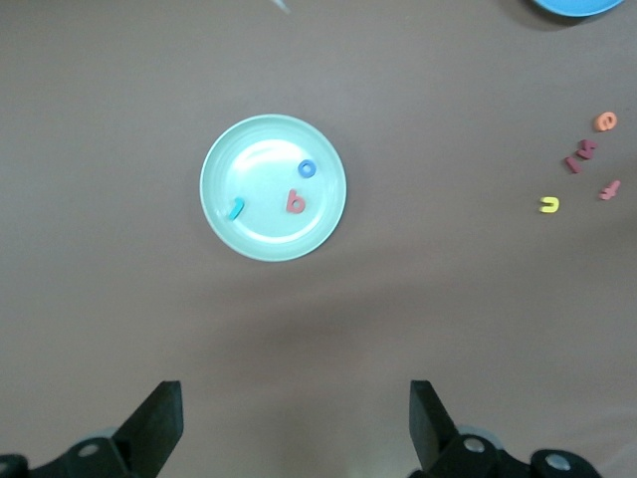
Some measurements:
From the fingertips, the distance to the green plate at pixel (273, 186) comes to 41 cm.
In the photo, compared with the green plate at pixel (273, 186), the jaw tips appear lower.
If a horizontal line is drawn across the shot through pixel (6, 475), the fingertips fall above it.
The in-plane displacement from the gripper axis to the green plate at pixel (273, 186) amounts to 6 cm to the left and 11 cm up.
